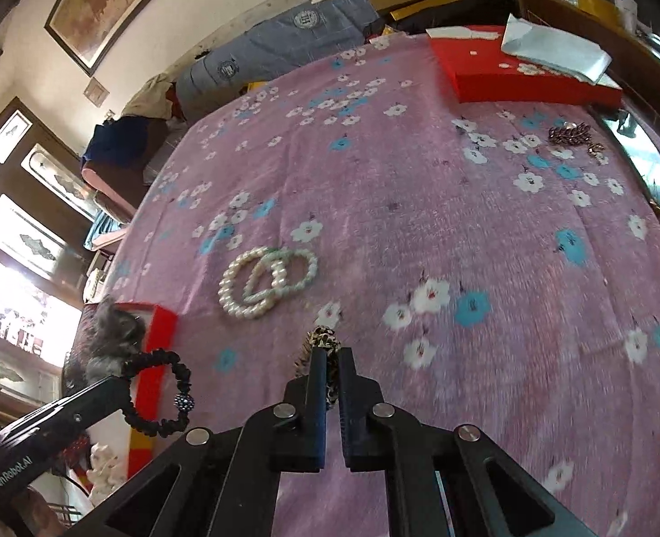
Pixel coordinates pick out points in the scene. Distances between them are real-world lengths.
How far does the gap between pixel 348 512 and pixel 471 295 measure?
0.502ft

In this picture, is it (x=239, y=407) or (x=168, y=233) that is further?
(x=168, y=233)

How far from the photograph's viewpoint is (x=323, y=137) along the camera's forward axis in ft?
0.988

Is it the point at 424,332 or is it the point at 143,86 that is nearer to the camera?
the point at 424,332

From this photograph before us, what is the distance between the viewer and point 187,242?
1.037 ft

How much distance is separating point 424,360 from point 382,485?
0.079m

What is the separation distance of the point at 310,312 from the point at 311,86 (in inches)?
16.01

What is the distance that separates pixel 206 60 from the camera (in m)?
1.284

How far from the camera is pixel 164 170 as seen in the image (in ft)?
1.648

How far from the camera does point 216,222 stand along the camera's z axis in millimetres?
304

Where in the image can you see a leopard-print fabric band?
(325, 339)

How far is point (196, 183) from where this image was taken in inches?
15.46

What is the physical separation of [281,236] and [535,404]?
0.233 m

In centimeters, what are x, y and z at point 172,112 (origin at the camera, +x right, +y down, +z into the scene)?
(-114.9, -116.1, 156.9)

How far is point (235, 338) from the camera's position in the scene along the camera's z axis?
0.212 metres

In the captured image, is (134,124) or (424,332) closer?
(424,332)

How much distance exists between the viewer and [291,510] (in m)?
0.128

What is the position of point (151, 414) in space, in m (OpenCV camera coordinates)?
(-0.175, 0.140, 0.202)
